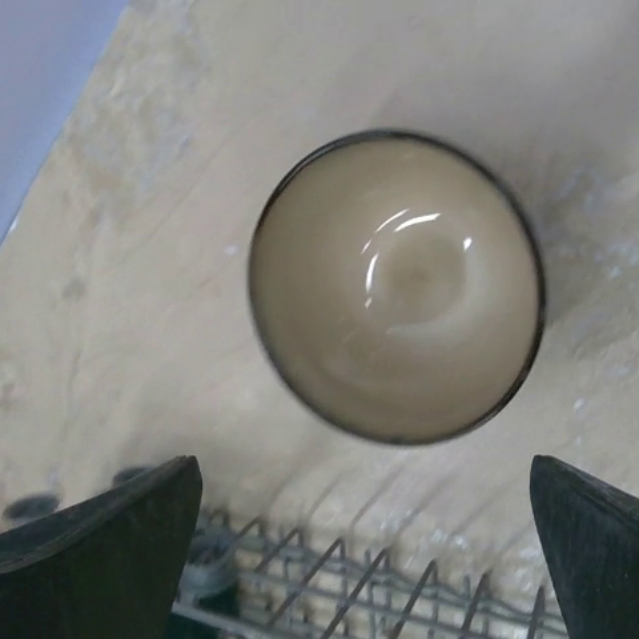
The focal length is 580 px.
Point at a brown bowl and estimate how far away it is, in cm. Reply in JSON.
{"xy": [400, 292], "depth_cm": 30.3}
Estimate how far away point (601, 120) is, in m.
0.25
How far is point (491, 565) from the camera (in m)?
0.31
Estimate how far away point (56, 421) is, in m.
0.43
